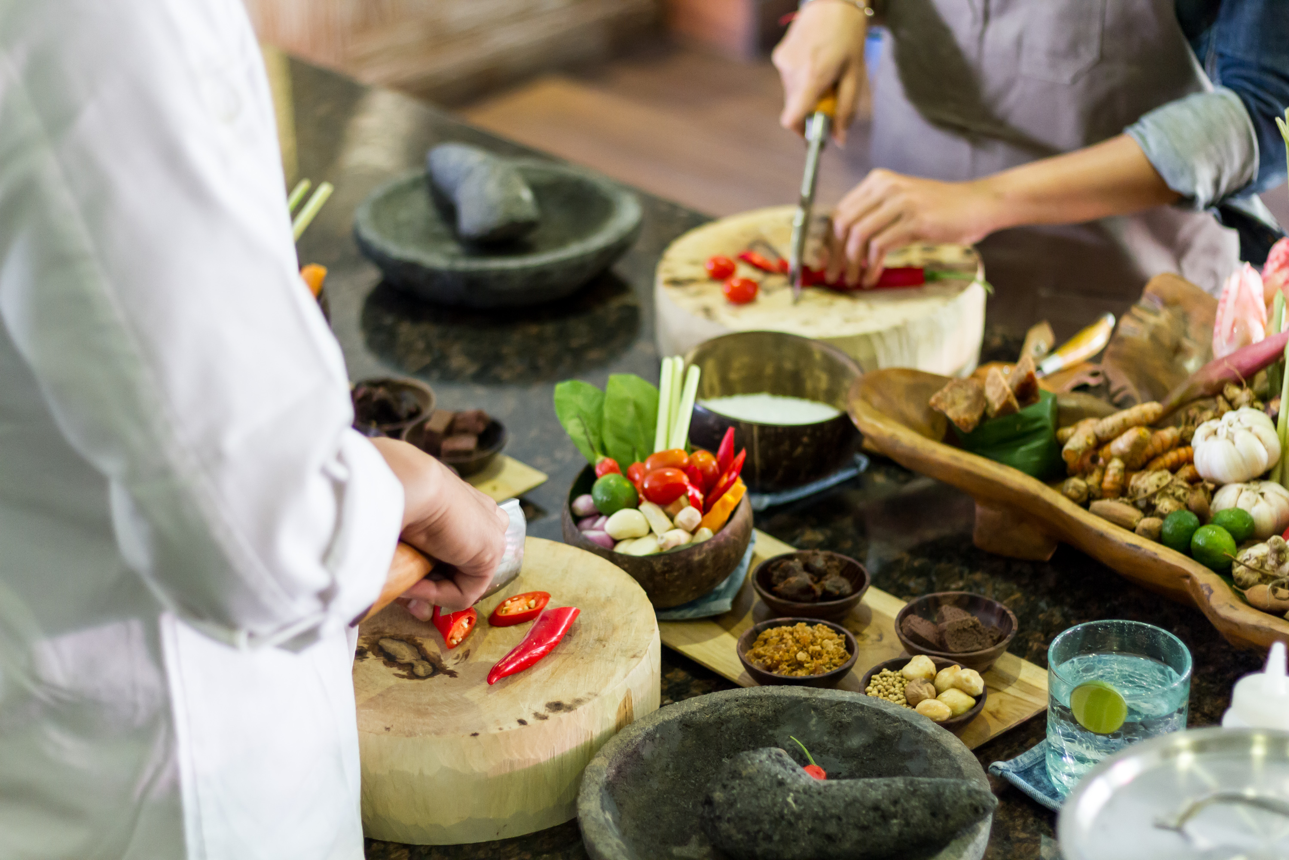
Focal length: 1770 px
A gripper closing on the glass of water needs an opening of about 0.09 metres.
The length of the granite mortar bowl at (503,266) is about 0.29 metres.
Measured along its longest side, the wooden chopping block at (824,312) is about 0.30 metres.
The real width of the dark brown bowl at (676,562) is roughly 0.13 metres.
